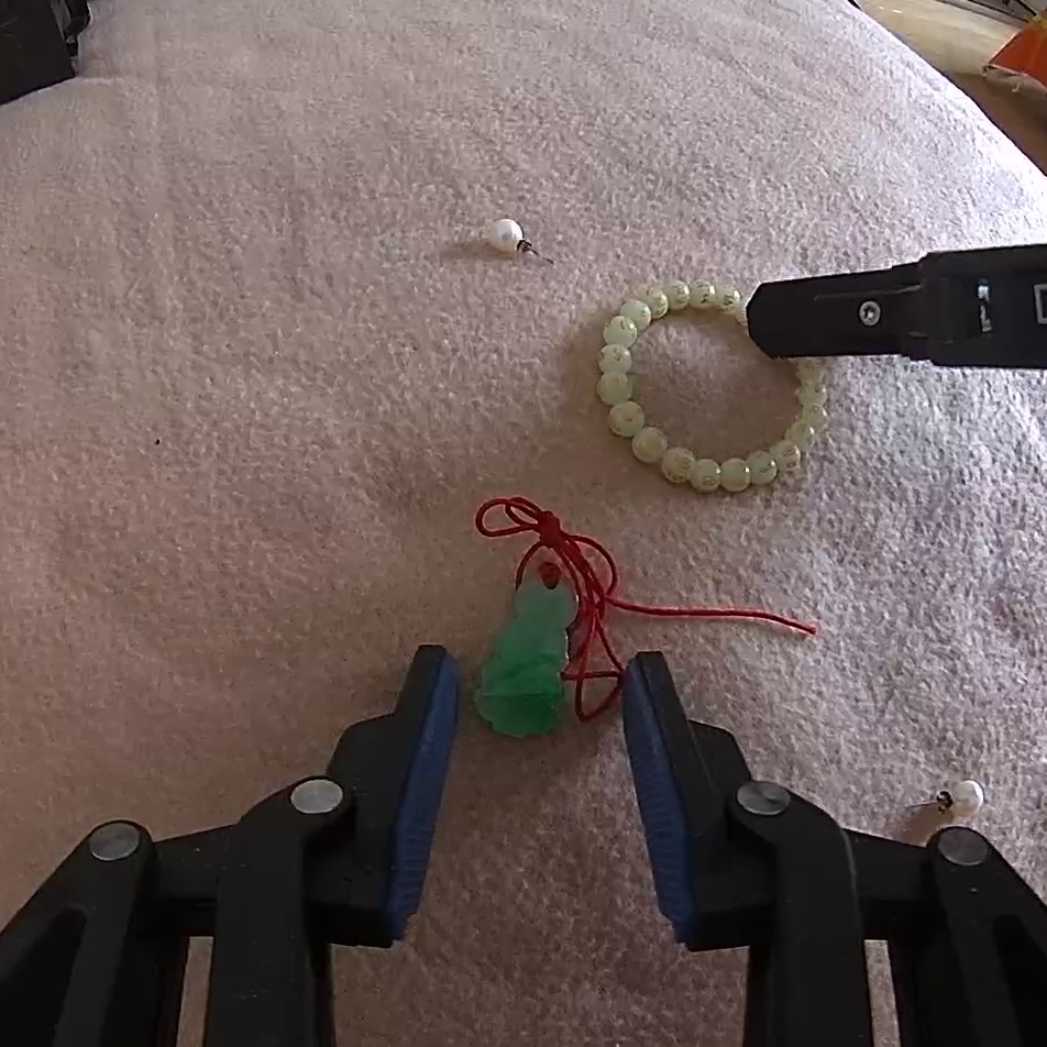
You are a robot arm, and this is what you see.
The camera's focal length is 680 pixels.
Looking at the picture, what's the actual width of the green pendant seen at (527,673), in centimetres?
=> 1.4 centimeters.
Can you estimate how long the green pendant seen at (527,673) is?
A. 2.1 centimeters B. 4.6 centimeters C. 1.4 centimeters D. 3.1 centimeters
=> D
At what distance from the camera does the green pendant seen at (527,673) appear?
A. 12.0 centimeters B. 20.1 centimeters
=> A
